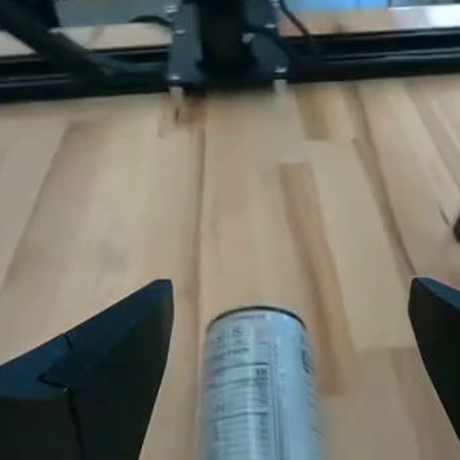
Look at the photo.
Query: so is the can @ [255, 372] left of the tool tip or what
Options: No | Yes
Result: Yes
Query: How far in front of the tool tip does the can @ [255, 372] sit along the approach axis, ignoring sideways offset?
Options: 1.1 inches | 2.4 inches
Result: 2.4 inches
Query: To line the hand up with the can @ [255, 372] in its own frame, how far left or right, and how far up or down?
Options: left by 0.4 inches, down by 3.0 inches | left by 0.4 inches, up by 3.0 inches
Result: left by 0.4 inches, down by 3.0 inches
